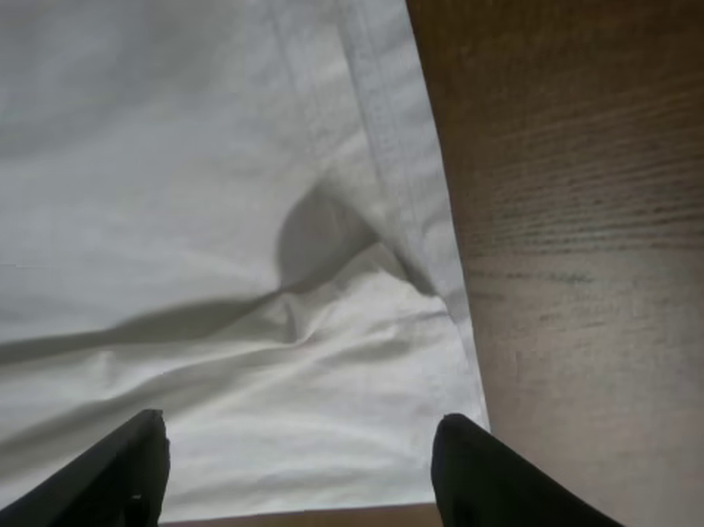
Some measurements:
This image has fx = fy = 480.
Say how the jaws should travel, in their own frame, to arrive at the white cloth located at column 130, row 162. Left: 67 millimetres / up: 29 millimetres / forward: 113 millimetres
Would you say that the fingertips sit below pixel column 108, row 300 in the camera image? Yes
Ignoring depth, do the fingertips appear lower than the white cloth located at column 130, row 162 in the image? Yes
